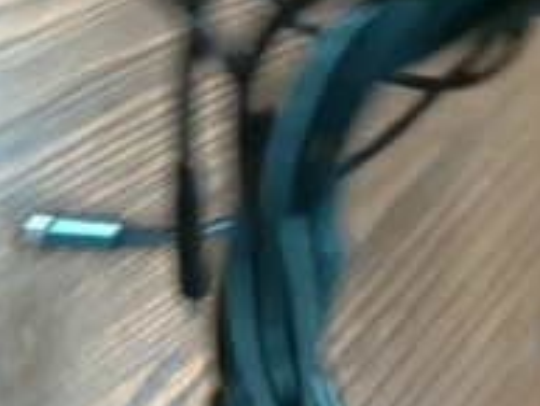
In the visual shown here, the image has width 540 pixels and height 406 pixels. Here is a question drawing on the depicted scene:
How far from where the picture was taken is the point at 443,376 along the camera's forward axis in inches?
14.22

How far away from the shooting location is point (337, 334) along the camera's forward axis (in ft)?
1.11

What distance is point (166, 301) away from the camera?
308 mm

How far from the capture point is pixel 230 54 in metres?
0.33

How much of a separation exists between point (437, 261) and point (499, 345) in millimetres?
47

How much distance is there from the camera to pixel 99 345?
29.5 cm

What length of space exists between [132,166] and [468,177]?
14.9 cm

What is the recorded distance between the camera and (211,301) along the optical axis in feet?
1.05

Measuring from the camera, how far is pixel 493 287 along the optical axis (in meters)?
0.38

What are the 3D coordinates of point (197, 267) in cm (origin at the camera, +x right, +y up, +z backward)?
(-2.4, -2.1, -31.5)

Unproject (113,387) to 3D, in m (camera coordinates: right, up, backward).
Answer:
(-0.048, -0.057, -0.296)

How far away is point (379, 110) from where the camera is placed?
36.2cm

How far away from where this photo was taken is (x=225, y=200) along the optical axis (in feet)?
1.06

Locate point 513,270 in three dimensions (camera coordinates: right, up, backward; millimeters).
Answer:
(105, -29, -387)

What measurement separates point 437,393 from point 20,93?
0.19 metres

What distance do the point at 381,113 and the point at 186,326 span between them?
118mm
